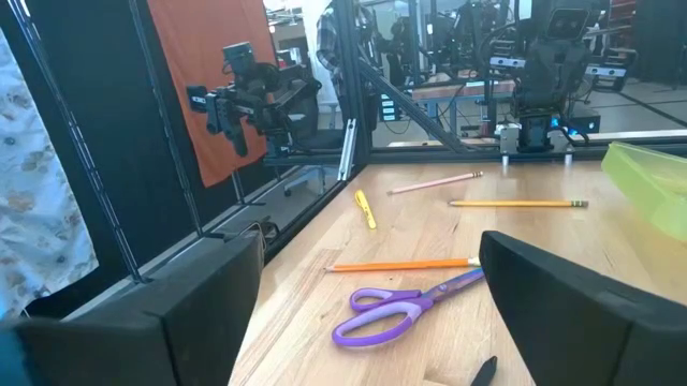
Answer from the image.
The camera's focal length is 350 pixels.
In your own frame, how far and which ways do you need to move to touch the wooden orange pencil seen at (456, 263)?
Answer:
right by 12.1cm, then down by 16.4cm, then forward by 25.3cm
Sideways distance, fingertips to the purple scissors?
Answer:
right by 4.6cm
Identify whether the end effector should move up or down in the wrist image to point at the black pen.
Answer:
down
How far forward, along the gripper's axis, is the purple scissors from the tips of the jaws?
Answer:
about 19.0cm
